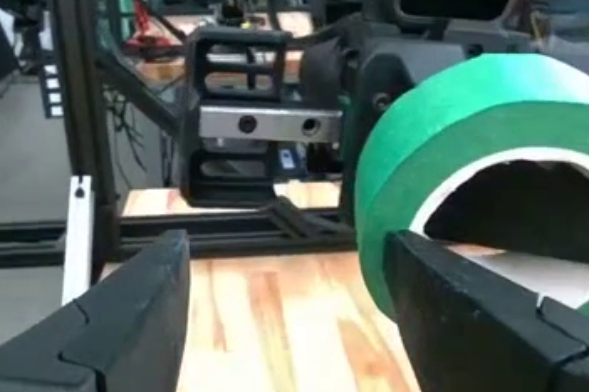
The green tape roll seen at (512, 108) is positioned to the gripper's right.
